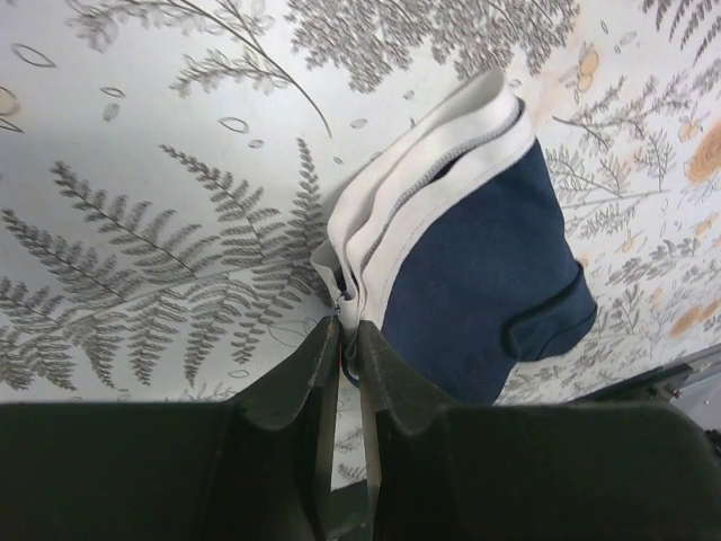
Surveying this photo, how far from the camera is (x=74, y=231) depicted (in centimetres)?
13.2

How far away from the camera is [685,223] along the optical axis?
1.025 feet

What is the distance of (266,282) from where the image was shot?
0.17 m

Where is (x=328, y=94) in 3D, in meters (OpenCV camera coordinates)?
(-0.008, -0.059, 0.144)

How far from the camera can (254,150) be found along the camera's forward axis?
144 mm

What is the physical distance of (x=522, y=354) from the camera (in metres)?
0.28

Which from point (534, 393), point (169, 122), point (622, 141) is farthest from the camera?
point (534, 393)

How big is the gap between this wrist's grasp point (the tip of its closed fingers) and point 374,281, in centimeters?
2.0

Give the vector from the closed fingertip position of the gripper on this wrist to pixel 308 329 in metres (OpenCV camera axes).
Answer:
(-0.018, 0.007, 0.051)

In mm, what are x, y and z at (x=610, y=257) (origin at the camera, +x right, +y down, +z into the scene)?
(171, -11, 290)

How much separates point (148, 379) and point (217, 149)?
0.318 feet

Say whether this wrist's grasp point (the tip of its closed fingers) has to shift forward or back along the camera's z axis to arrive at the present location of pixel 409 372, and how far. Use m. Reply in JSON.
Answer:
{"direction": "back", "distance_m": 0.054}

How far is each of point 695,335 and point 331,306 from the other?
46.3cm

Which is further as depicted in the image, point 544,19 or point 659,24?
point 659,24

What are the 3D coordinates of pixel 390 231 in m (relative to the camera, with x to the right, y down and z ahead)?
(0.015, -0.017, 0.170)

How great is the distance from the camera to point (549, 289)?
0.829ft

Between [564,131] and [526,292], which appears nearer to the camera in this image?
[564,131]

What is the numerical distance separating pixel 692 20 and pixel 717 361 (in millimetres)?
521

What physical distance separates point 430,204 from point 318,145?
0.05m

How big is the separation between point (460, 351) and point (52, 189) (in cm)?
20.7

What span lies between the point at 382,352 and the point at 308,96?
8.6 centimetres

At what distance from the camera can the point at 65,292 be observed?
141 millimetres

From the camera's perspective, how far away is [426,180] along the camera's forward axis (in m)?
0.17

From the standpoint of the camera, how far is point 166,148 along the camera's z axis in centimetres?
13.1

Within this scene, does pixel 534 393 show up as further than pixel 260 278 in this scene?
Yes

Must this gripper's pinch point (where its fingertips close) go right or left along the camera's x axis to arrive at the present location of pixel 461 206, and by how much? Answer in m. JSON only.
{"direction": "right", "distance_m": 0.049}

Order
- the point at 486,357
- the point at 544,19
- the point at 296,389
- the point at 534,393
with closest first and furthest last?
the point at 296,389 → the point at 544,19 → the point at 486,357 → the point at 534,393
